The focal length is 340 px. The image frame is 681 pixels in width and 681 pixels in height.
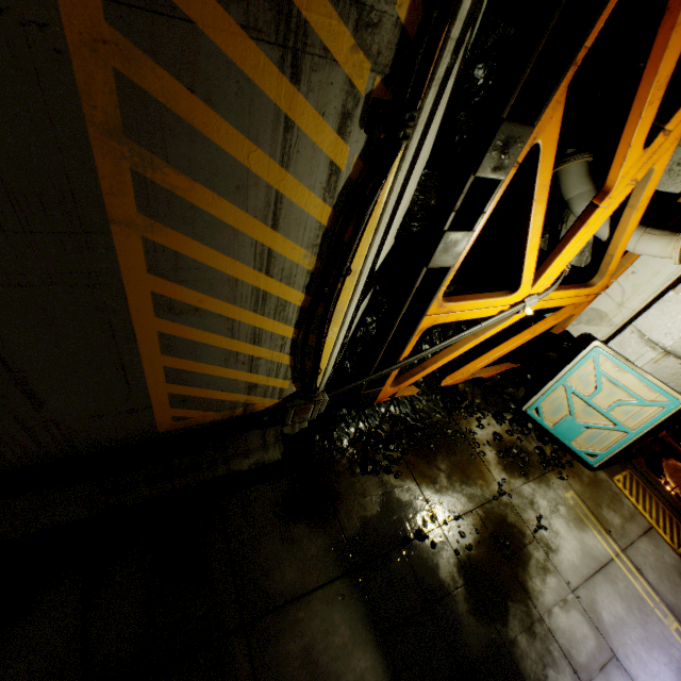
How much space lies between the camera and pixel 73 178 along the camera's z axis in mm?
1994

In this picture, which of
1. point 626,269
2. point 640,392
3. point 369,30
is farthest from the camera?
point 626,269

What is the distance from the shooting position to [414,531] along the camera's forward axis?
5.11m

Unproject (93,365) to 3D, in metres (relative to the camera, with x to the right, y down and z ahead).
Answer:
(-2.21, 0.22, 3.04)

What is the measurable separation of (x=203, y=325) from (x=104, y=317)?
2.53 feet

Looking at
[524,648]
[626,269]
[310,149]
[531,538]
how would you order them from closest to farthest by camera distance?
[310,149], [524,648], [531,538], [626,269]

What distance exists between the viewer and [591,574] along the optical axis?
536cm

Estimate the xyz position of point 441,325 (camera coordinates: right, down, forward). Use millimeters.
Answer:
(2158, -331, 7309)

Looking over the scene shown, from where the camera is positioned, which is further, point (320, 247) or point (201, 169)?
point (320, 247)

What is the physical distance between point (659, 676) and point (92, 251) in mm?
8274

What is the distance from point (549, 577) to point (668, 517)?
328cm

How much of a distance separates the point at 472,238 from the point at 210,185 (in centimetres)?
290

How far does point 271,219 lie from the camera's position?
2.70m

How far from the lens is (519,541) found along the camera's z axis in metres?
5.43

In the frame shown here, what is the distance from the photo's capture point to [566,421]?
671 centimetres

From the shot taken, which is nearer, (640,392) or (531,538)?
(531,538)

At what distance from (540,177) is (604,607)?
242 inches

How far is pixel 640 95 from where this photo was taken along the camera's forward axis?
11.4 feet

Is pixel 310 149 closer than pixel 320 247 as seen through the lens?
Yes

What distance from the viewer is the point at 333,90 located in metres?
2.21

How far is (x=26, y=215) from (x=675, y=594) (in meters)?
9.39

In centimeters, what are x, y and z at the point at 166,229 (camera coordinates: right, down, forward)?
(-124, -79, 242)

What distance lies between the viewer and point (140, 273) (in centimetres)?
259
